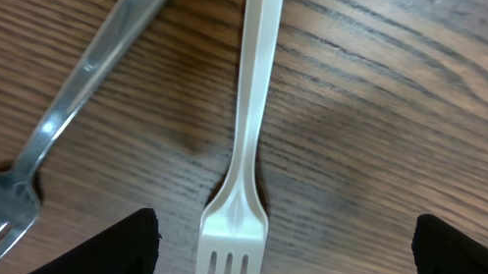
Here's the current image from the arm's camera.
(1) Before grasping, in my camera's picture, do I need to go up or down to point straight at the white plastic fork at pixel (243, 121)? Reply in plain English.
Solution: To be aimed dead at the white plastic fork at pixel (243, 121), I should move in my camera view up.
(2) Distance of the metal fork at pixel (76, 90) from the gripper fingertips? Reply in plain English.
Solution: Distance from the fingertips to the metal fork at pixel (76, 90): 83 mm.
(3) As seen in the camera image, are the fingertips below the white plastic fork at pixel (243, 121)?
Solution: Yes.
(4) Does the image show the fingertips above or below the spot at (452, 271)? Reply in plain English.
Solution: The fingertips appear above the spot at (452, 271) in the image.
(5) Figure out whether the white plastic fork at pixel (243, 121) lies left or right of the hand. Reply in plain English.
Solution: From the hand's current position, the white plastic fork at pixel (243, 121) is to the left.
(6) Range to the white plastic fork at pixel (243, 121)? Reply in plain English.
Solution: Relative to the camera, the white plastic fork at pixel (243, 121) sits at a depth of 111 mm.
